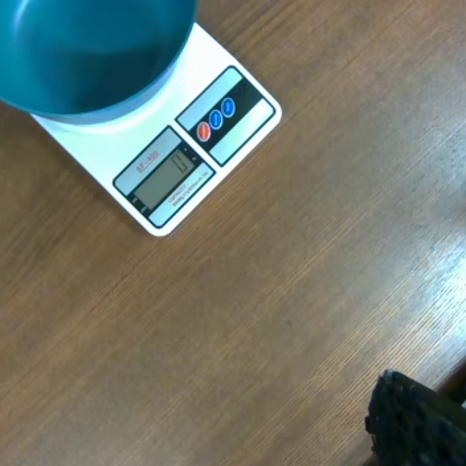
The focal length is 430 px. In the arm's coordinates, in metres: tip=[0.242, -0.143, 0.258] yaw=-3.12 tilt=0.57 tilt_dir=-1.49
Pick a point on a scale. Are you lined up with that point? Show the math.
Scale: at (158, 154)
Where the gripper would land: (189, 315)
Gap right in the picture ≈ -0.026 m
Gap up in the picture ≈ 0.132 m
Picture right, in the arm's axes = (cos(yaw), sin(yaw)) = (cos(-3.12), sin(-3.12)) = (-1.000, -0.022)
Picture up, in the arm's axes = (-sin(yaw), cos(yaw)) = (0.022, -1.000)
Move = gap right * picture right + gap up * picture up = -0.026 * (-1.000, -0.022) + 0.132 * (0.022, -1.000) = (0.029, -0.131) m
Goal = tip + move = (0.242, -0.143) + (0.029, -0.131) = (0.271, -0.274) m
Length of the move = sqrt(0.029^2 + (-0.131)^2) = 0.134 m
Lined up (within 0.02 m)? 0.134 >= 0.02, so no
